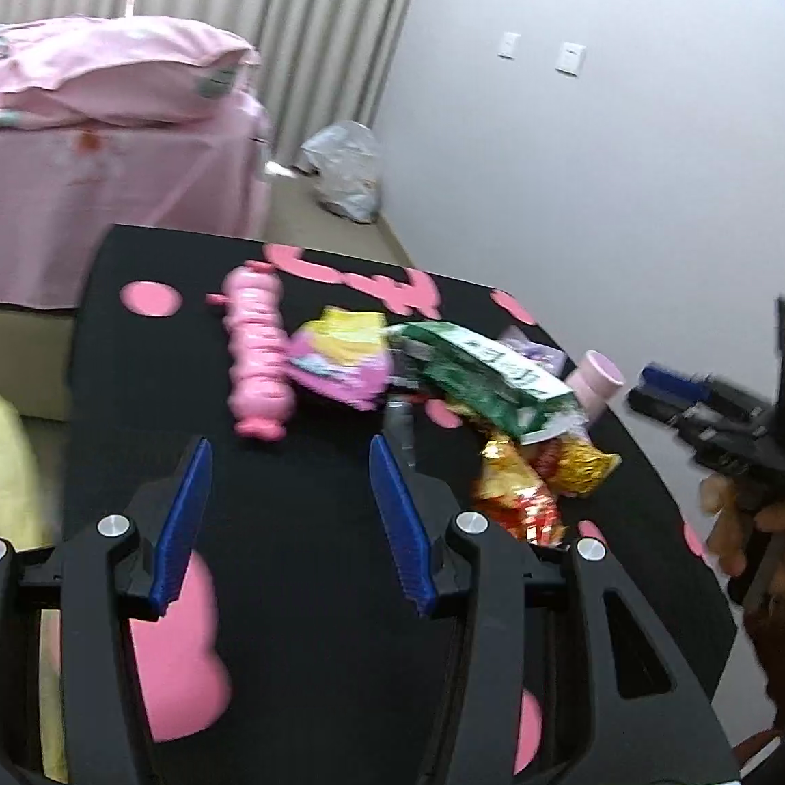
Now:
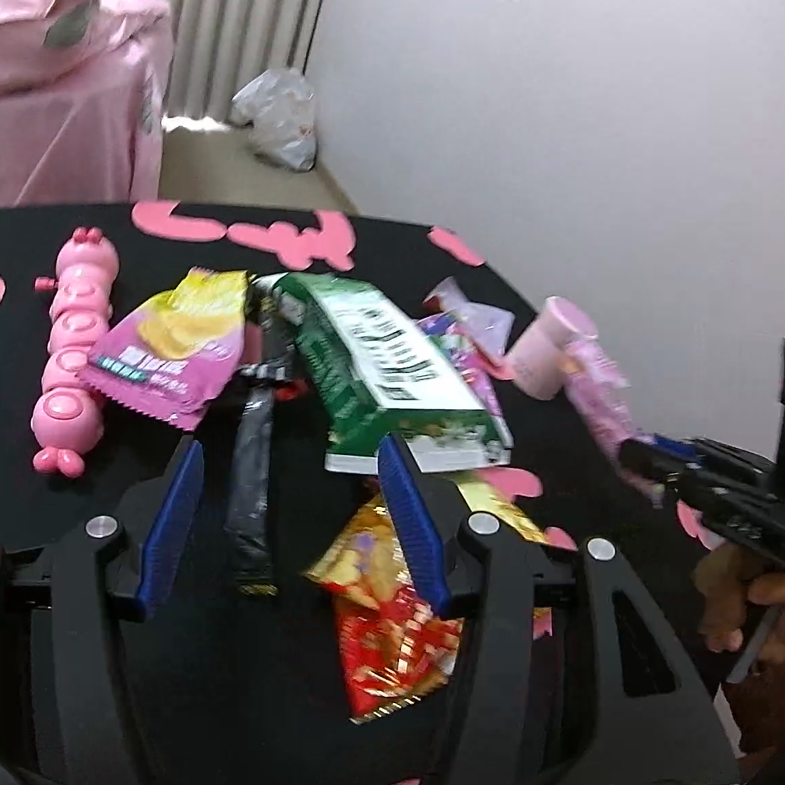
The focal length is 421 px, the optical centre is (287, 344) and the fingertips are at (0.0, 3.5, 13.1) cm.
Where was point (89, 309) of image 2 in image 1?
[271, 323]
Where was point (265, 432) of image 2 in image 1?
[407, 420]
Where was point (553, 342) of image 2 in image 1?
[592, 383]
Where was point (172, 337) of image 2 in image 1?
[338, 351]
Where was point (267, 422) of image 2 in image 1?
[408, 415]
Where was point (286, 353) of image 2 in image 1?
[411, 372]
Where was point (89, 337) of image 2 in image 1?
[275, 343]
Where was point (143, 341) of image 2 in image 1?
[318, 351]
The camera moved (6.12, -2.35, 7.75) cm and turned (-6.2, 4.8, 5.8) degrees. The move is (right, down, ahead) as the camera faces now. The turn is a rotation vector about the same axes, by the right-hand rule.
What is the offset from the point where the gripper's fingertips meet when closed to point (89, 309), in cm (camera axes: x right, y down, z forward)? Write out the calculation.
Match in image 1: (271, 323)
Lens distortion: too large to triangulate
Estimated depth ≈ 19.4 cm
Right of the camera ≈ -10.0 cm
Down from the camera ≈ -1.8 cm
From the fingertips = (right, down, depth) - fingertips = (-10.0, -1.8, 19.4) - (0.0, 3.5, 13.1) = (-10.0, -5.3, 6.3) cm
Between the fingers? no
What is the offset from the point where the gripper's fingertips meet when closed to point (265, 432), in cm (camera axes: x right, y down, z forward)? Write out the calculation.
Match in image 1: (407, 420)
Lens distortion: small
Corrected for the turn = (407, 420) rotated by (6.2, -4.8, -5.8) degrees = (373, 362)
Parallax in x = 373 - 265 = 108 px
Pixels from centre = 373 - 287 = 86 px
Depth = (focal length · move right - pixels from centre · move ahead) / parallax = (421 · 6.12 - 86 · 7.75) / 108 = (2576.52 - 666.5) / 108 = 1910.02 / 108 = 17.7 cm
Right of the camera = (x - centre x) · depth / focal length = (265 - 287) · 17.7 / 421 = -0.9 cm
Down from the camera = (y - centre y) · depth / focal length = (432 - 344) · 17.7 / 421 = 3.7 cm
From the fingertips = (right, down, depth) - fingertips = (-0.9, 3.7, 17.7) - (0.0, 3.5, 13.1) = (-0.9, 0.2, 4.6) cm
Between the fingers? no
